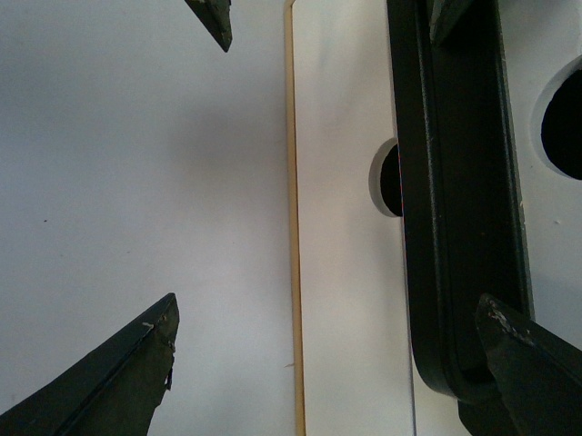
> Measured from the camera, is the point at (x=383, y=243) farther than the handle at pixel (x=459, y=182)?
Yes
> How far is the point at (x=526, y=193) from where the picture was taken? Roughly is fine.
Estimated at 122 millimetres.
> From the camera, how far is the point at (x=372, y=59)? Roughly is fine.
The point at (x=372, y=59) sits about 192 millimetres away.
> Now find how far the handle at pixel (x=459, y=182) is from the point at (x=372, y=59). Roughly is fine.
Roughly 103 millimetres in a straight line.
> Give me the range from the camera to the point at (x=560, y=40). Roughly is fine.
I'd estimate 113 millimetres.
> So how far away from us is the point at (x=396, y=363) in this picture? Roughly is fine.
The camera is 171 millimetres from the point at (x=396, y=363).
